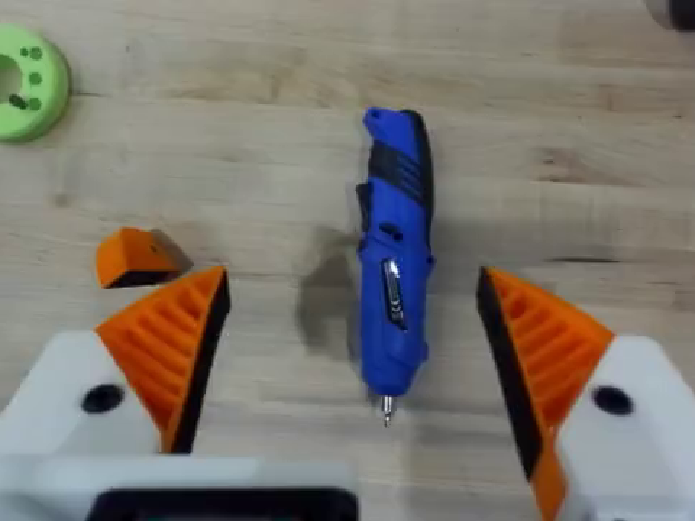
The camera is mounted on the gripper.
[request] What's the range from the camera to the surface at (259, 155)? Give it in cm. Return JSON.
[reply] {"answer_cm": 41.0}
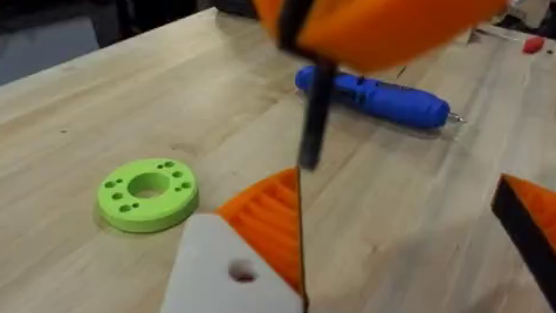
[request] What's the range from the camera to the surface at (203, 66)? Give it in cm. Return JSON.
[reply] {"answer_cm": 66.1}
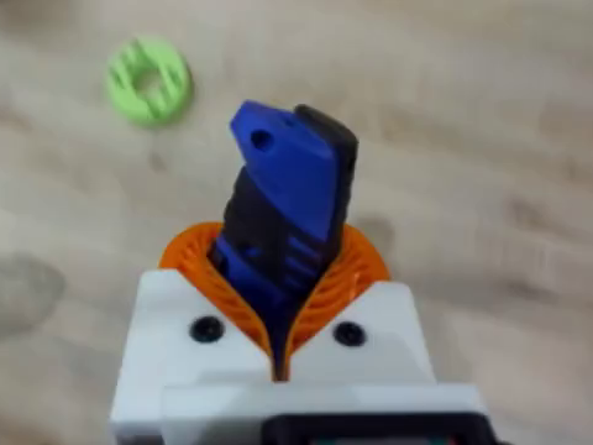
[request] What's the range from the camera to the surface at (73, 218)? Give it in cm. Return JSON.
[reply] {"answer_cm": 49.4}
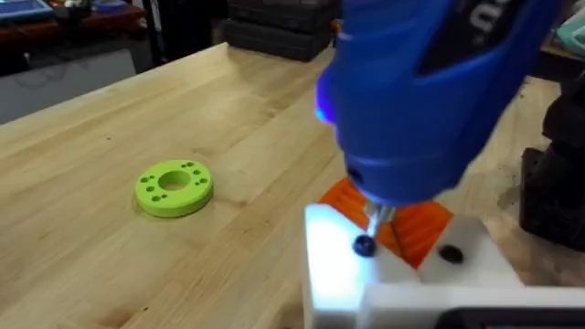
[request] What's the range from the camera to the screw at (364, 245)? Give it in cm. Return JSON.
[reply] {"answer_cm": 11.8}
